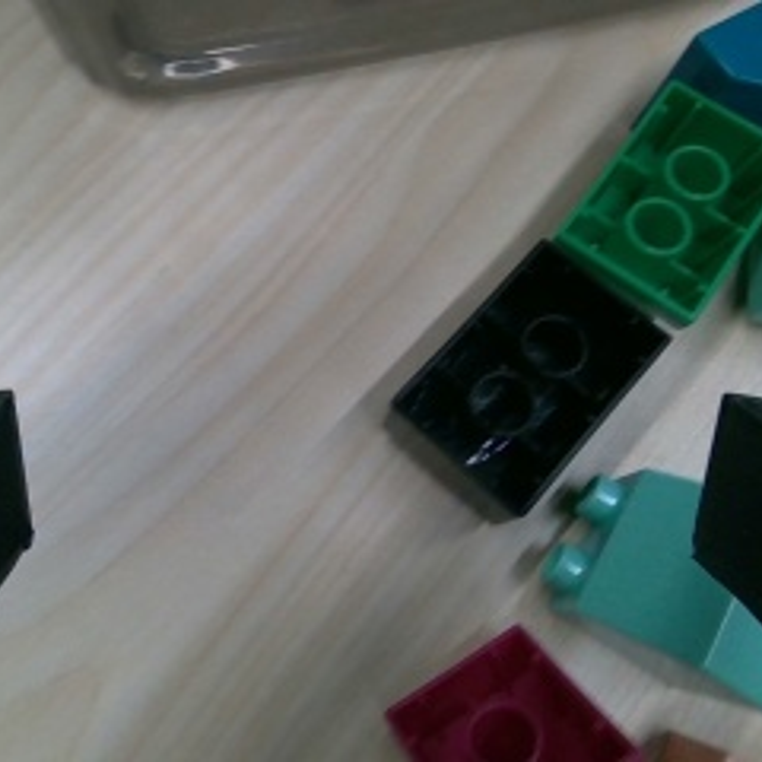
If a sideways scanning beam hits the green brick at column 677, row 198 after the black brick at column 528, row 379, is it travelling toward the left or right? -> right
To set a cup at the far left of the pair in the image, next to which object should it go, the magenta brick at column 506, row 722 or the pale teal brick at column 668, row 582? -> the magenta brick
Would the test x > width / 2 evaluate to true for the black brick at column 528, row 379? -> yes
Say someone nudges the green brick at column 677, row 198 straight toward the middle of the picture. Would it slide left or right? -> left
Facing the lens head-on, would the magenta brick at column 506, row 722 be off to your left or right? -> left
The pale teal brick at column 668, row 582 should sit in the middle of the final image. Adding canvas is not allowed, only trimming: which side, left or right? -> left
